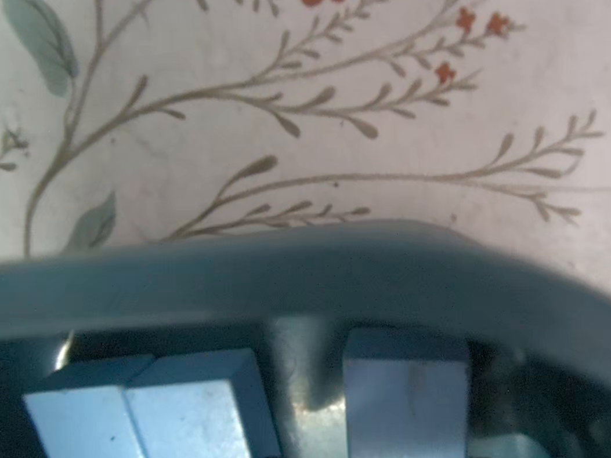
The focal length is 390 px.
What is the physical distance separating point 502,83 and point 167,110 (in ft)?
0.26

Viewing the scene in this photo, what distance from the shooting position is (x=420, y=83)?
8.5cm

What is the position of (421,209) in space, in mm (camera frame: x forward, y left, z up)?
(90, -28, 4)

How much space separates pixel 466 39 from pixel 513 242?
4.3cm

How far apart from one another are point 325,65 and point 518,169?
49 millimetres

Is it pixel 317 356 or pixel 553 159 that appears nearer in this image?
pixel 553 159

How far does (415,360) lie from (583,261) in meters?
0.05

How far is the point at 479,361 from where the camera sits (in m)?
0.09

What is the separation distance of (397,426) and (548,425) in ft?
0.14

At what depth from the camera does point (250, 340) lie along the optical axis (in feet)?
0.35

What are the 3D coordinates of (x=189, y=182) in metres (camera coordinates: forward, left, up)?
(0.106, 0.028, 0.010)

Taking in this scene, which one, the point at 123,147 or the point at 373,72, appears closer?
the point at 373,72

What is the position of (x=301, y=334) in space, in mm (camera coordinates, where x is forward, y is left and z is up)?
(103, 0, -26)

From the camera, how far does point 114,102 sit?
0.349 feet

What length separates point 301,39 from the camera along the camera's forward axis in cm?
9.1

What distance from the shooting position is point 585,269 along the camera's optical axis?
0.269 feet

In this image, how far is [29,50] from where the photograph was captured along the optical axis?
0.11m

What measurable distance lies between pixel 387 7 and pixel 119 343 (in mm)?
105

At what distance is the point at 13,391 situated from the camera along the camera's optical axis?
11.5cm

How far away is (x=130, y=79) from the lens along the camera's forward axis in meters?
0.10
